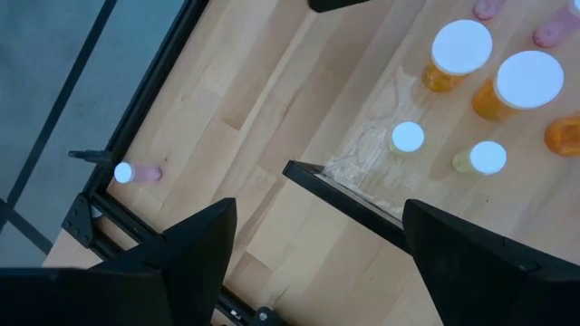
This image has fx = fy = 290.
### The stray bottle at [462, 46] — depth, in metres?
0.242 metres

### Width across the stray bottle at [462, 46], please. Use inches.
1.6 inches

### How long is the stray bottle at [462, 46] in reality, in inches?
2.8 inches

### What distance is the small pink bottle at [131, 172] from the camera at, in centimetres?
37.2 centimetres

